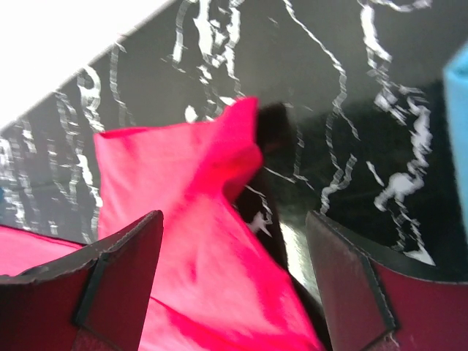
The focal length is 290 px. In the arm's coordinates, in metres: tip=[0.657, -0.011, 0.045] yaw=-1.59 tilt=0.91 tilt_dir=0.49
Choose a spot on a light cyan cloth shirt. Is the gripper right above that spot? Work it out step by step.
Light cyan cloth shirt: pixel (455, 71)
Where the gripper would land: (258, 206)
Gap right in the picture ≈ 0.092 m
Gap up in the picture ≈ 0.065 m
Picture right, in the arm's axes = (cos(yaw), sin(yaw)) = (cos(-1.59), sin(-1.59)) = (-0.019, -1.000)
Picture up, in the arm's axes = (-sin(yaw), cos(yaw)) = (1.000, -0.019)
Move = gap right × picture right + gap up × picture up = 0.092 × (-0.019, -1.000) + 0.065 × (1.000, -0.019) = (0.063, -0.093) m
Goal = tip + move = (0.657, -0.011) + (0.063, -0.093) = (0.720, -0.104) m
Distance to move = √(0.063² + (-0.093)²) = 0.112 m
Lined up (within 0.02 m)? 0.112 ≥ 0.02, so no
